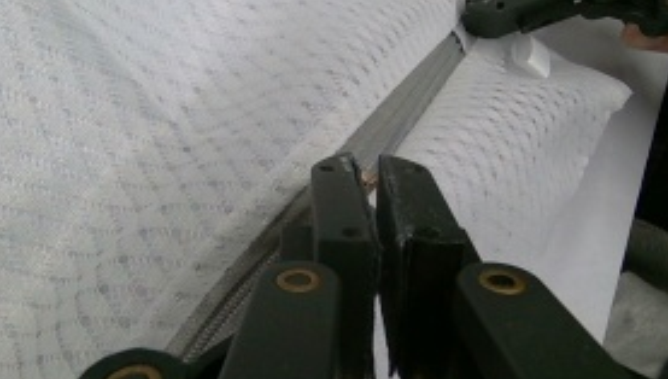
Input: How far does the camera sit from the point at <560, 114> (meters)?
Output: 0.19
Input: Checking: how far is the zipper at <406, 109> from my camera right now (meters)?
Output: 0.18
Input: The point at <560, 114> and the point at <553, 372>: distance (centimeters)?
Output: 16
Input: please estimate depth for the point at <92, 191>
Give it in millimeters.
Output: 120
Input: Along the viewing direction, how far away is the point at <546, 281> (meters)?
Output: 0.22
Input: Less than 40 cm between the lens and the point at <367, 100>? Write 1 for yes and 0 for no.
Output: 1
